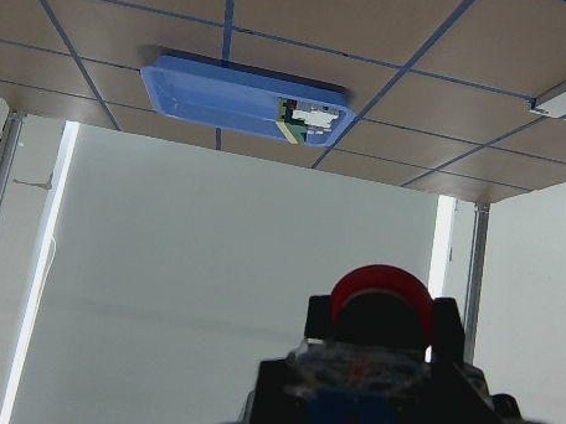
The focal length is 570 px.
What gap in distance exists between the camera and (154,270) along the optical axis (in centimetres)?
238.6

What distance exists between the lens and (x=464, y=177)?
1.287 meters

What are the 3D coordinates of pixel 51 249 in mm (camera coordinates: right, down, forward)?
(-925, 150, 2377)

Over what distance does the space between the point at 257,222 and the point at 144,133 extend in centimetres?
105.1

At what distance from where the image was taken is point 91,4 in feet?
2.408

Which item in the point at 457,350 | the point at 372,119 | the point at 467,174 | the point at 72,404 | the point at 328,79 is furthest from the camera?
the point at 72,404

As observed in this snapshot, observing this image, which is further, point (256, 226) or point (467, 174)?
point (256, 226)

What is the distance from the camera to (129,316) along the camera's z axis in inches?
93.88

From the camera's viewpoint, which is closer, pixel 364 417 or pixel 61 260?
pixel 364 417

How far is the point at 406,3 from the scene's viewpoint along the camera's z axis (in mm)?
590

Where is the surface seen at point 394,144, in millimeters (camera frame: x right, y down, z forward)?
(220, -134, 1121)

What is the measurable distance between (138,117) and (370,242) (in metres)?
1.378

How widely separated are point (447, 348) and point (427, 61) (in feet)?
2.002

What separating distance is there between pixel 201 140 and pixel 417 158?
0.511 metres

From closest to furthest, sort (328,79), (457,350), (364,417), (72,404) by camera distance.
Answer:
(364,417)
(457,350)
(328,79)
(72,404)

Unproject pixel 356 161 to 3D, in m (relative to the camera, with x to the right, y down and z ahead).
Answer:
(0.170, -0.116, 1.312)

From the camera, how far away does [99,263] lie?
7.816ft

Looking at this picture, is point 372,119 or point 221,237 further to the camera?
point 221,237

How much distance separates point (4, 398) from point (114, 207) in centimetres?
86.2

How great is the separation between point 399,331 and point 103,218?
7.645 ft

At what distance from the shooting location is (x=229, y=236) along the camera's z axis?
2.391 metres

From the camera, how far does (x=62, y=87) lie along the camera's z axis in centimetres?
112.3

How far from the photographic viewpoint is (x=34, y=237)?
93.58 inches
